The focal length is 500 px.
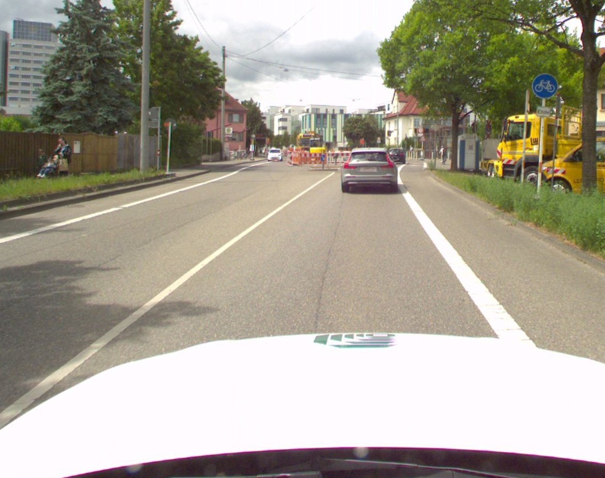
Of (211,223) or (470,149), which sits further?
(470,149)

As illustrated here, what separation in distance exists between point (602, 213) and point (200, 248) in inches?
229

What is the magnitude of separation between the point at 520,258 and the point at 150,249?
5.40 metres

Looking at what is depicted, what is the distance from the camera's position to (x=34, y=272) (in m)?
6.72

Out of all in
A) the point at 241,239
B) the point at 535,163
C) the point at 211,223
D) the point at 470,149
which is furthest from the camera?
the point at 470,149

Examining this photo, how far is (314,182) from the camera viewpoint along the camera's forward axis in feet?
68.0

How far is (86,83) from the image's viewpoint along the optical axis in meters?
25.8

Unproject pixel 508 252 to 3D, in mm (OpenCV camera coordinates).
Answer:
(2900, 186, 6943)

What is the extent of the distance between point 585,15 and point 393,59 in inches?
702

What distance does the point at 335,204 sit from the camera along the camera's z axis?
13098 mm

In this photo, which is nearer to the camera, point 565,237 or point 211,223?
point 565,237

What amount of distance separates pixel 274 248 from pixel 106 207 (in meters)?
7.46

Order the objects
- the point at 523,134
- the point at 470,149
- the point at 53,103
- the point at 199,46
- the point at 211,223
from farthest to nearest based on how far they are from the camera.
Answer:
the point at 199,46
the point at 470,149
the point at 53,103
the point at 523,134
the point at 211,223

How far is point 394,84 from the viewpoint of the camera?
90.7 ft

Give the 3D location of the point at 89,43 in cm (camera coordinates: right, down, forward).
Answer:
(-1137, -1037, 2648)

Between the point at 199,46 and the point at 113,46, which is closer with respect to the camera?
the point at 113,46

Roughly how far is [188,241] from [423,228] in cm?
409

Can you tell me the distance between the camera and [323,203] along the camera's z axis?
13.4 m

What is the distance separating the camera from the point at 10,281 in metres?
6.35

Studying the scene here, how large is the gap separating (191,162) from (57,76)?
12.5 m

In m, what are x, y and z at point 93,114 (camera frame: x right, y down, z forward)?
(-10.75, -6.43, 26.18)

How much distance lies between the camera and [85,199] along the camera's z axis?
15.0 m

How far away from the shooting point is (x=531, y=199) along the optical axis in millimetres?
8888
